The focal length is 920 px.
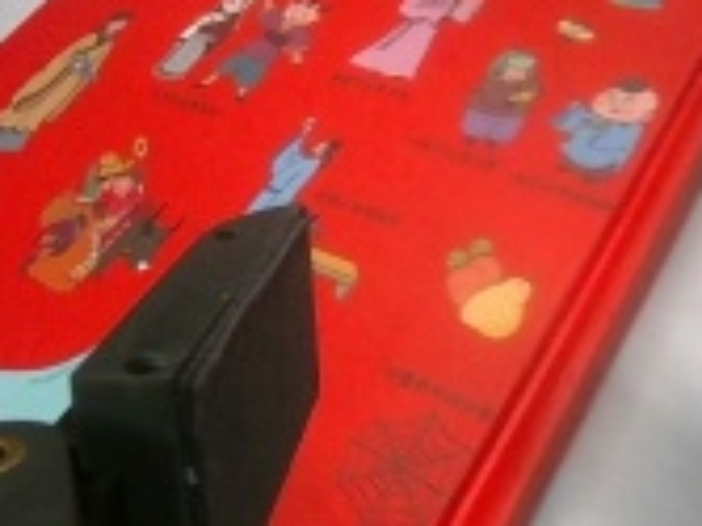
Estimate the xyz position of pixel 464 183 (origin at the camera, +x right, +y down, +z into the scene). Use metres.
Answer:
(0.021, -0.014, 0.164)

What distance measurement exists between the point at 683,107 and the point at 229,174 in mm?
88

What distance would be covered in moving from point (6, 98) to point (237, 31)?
2.22 inches

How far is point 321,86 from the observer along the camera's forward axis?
19.2 centimetres

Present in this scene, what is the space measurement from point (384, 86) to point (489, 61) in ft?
0.07

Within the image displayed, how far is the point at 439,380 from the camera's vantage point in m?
0.14

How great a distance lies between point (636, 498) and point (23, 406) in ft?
0.34

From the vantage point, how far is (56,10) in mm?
242

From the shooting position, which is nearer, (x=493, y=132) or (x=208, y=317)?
(x=208, y=317)

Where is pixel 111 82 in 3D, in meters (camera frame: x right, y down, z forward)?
(-0.053, -0.041, 0.216)

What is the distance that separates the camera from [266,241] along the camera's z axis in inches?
3.50

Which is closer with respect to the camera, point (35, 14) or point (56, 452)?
point (56, 452)

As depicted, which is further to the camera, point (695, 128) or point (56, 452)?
point (695, 128)

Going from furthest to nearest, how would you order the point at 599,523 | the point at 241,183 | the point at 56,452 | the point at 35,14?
the point at 35,14 → the point at 241,183 → the point at 599,523 → the point at 56,452

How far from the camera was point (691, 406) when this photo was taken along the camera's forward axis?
13.7cm

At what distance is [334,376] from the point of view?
15.0 cm

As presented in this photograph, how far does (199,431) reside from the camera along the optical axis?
0.07 metres

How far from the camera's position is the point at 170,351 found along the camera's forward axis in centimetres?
7.2

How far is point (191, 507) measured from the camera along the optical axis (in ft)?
0.23

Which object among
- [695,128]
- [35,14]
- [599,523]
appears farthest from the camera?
[35,14]

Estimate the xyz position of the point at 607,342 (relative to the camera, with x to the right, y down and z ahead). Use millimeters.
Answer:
(41, 13, 142)

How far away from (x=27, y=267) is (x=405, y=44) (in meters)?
0.09

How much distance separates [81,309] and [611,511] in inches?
3.97
